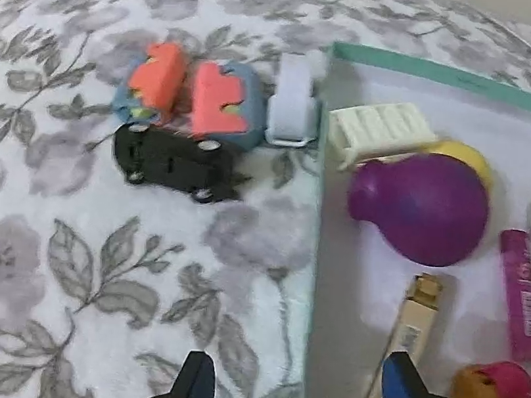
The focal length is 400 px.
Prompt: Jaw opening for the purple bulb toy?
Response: 6.9 cm.

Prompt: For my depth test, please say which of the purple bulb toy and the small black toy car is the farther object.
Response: The small black toy car.

